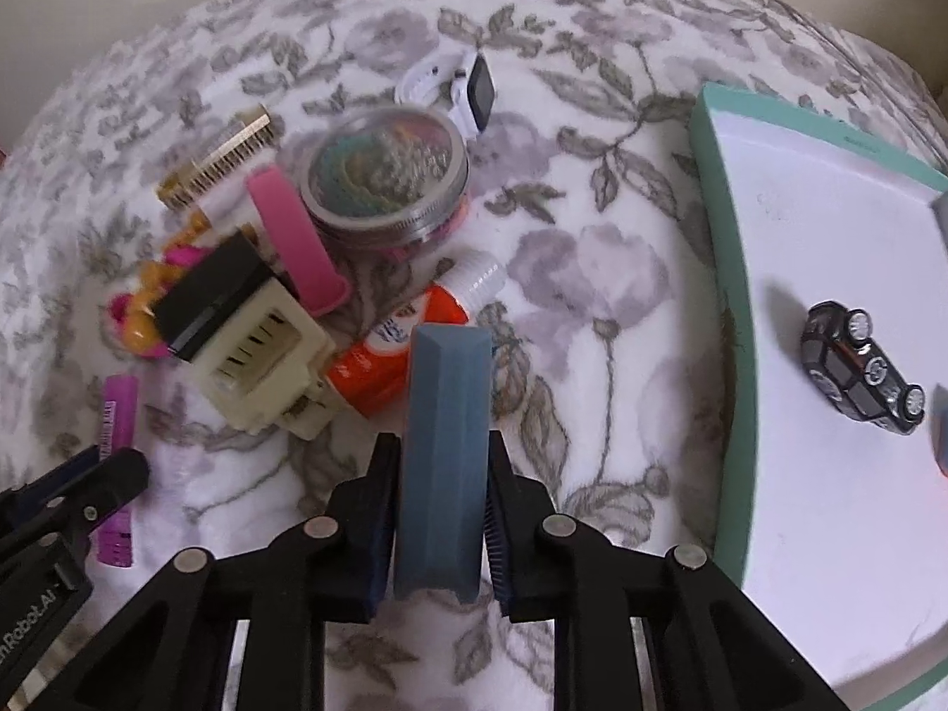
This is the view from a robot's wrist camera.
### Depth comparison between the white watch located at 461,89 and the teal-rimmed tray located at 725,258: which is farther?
The white watch

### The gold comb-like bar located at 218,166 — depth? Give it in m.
0.216 metres

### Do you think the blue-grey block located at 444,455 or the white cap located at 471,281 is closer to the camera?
The blue-grey block

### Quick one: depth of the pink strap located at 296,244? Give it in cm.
14.4 centimetres

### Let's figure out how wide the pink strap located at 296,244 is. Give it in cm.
1.7 centimetres

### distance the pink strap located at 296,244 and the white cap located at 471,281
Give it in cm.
6.5 centimetres

